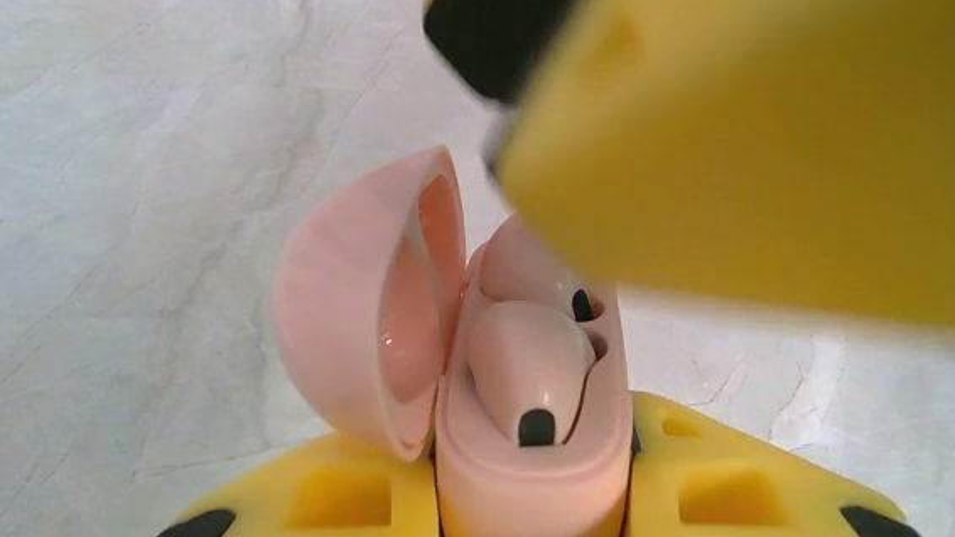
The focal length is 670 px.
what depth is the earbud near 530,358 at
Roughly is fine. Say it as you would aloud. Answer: Seven centimetres
